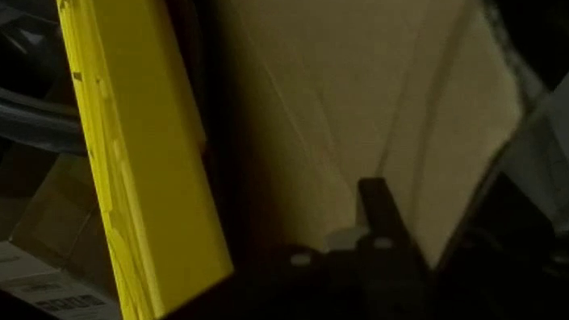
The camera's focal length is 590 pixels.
**Question:** i need the depth for the surface at (74,173)
**Answer:** approx. 1.47 m

**Question:** Given the surface at (64,135) and the surface at (35,272), return the one farther from the camera.
**Answer:** the surface at (35,272)

**Question:** Work out how far the surface at (109,307) is from the camera's viewpoint.
**Answer:** approx. 1.59 m

**Question:** From the camera, how far is the surface at (42,173)?
**Answer:** approx. 1.64 m

**Question:** Quick one: depth of the surface at (113,281)?
**Answer:** approx. 1.55 m

